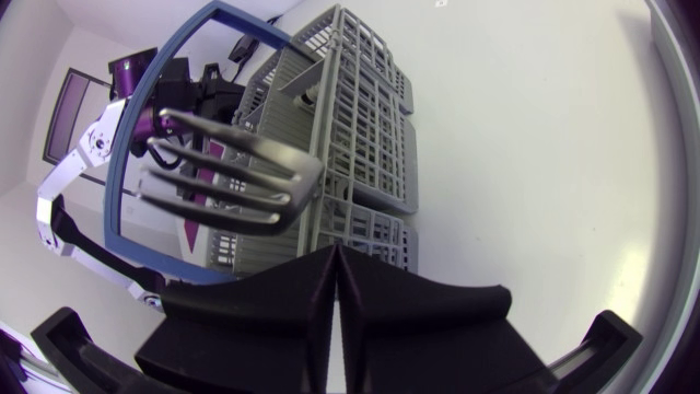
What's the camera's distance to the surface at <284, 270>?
It's roughly 0.068 meters from the lens.
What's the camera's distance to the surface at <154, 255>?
It's roughly 0.109 meters from the lens.
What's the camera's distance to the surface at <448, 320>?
It's roughly 0.037 meters from the lens.
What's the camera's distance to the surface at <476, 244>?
It's roughly 0.158 meters from the lens.
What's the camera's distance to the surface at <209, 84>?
It's roughly 0.269 meters from the lens.
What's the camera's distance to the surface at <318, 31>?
It's roughly 0.200 meters from the lens.
